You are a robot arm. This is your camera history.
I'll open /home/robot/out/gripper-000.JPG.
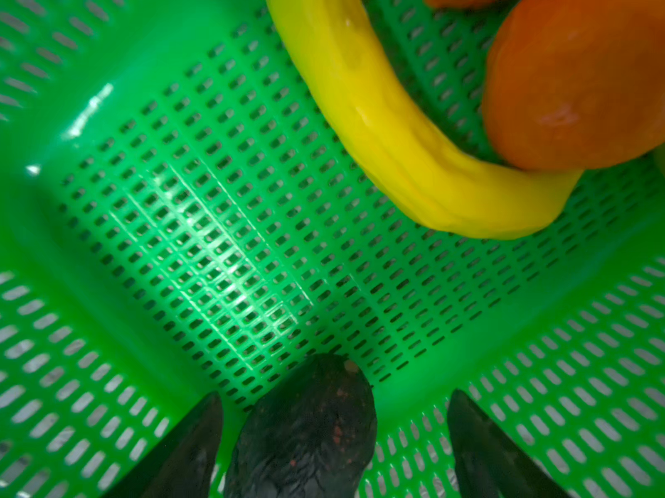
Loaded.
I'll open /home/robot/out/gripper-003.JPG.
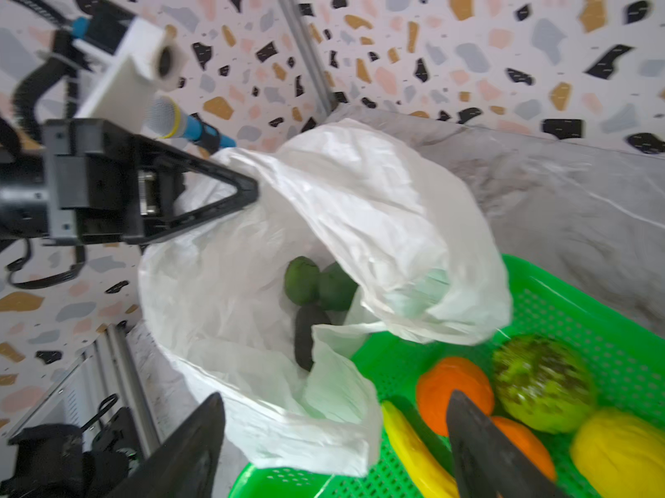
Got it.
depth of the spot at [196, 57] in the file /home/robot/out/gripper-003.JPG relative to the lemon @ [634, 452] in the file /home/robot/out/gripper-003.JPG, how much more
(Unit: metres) 0.347
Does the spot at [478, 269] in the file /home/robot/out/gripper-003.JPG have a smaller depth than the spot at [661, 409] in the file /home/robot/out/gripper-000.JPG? no
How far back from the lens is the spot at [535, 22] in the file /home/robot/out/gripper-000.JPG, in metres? 0.086
